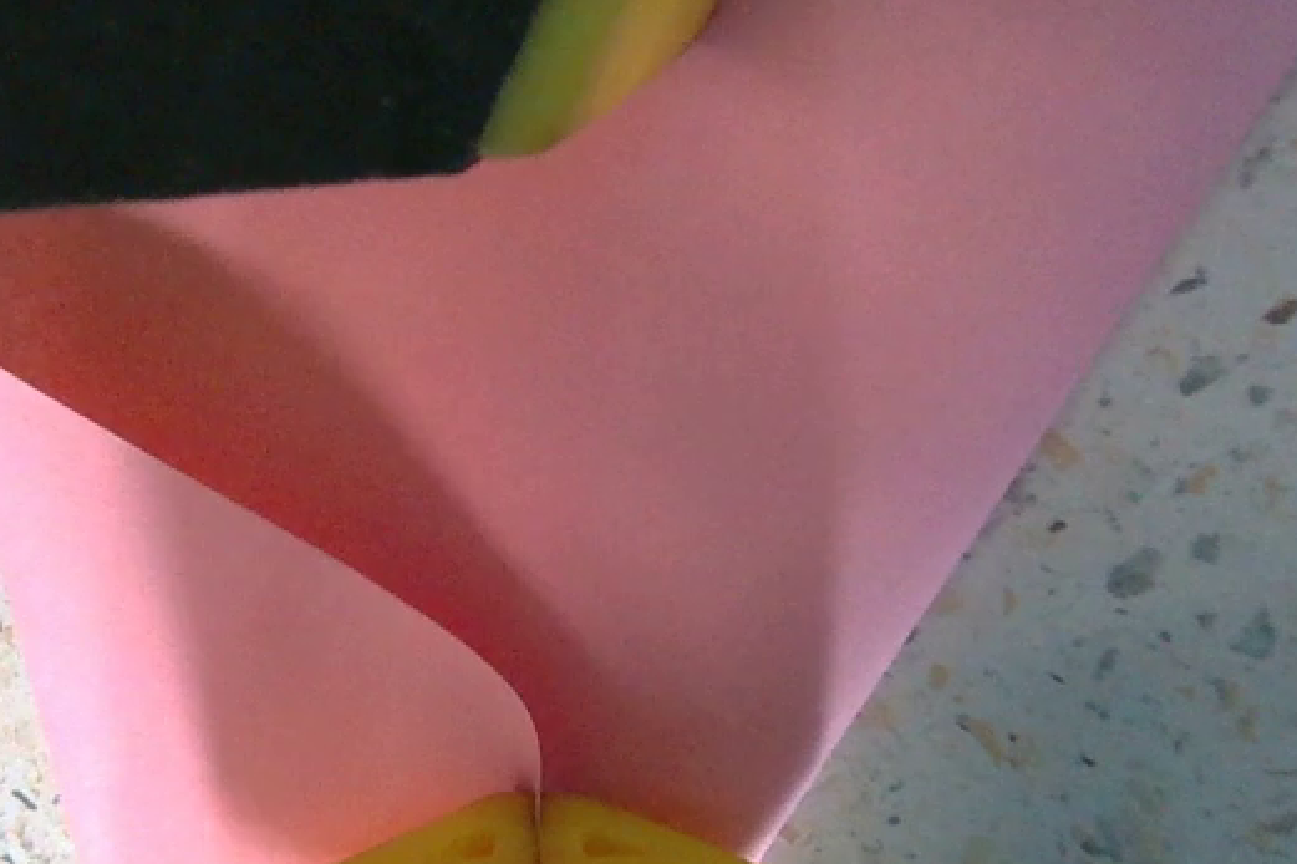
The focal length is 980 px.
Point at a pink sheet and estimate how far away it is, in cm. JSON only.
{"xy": [641, 417], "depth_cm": 8.8}
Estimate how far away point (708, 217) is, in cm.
8.5
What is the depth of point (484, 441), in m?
0.093
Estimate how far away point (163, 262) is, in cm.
10.2
